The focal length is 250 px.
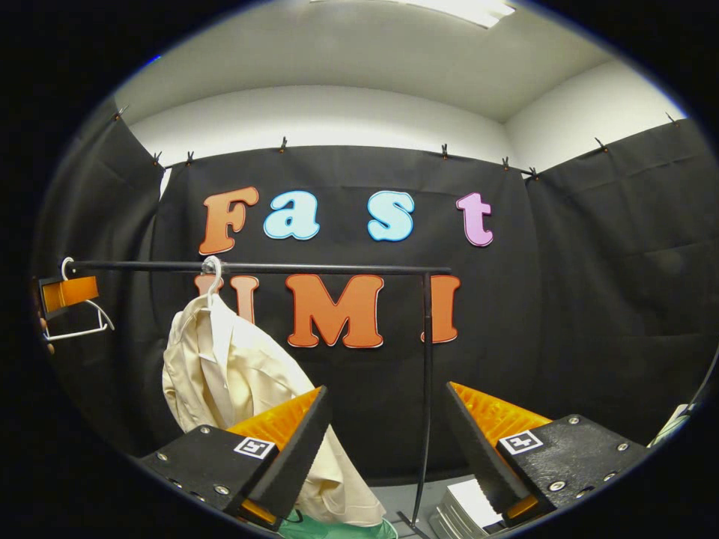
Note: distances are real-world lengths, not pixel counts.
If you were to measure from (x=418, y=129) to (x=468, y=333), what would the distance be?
1560 millimetres

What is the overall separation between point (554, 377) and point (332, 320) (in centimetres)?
115.9

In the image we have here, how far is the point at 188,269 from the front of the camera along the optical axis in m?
0.337

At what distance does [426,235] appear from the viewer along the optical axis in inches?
39.84

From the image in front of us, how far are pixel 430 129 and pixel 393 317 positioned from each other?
1.546 m

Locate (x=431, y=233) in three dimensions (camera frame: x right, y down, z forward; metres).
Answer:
(0.315, -0.185, 1.016)

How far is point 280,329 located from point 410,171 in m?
1.001

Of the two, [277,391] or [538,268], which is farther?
[538,268]

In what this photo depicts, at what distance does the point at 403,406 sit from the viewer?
2.788 feet

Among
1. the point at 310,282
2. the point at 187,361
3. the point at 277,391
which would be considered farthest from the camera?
the point at 310,282

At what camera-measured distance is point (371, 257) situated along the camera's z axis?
0.967 m

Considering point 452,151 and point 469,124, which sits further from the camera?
point 469,124

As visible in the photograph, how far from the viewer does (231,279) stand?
0.862 meters

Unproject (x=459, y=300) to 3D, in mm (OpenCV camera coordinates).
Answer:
(432, 153, 964)

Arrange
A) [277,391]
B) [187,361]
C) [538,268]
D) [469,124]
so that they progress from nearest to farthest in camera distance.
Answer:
1. [277,391]
2. [187,361]
3. [538,268]
4. [469,124]

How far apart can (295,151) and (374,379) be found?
48.87 inches

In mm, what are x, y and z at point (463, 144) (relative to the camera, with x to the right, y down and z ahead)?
(771, -1099, 1475)

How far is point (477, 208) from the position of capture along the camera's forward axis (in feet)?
3.486

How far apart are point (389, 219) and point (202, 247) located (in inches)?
33.36

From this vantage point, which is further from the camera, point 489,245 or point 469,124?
point 469,124

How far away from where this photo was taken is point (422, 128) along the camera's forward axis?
143.0 cm

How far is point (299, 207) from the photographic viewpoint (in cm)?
97.9

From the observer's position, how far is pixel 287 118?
123.8 cm
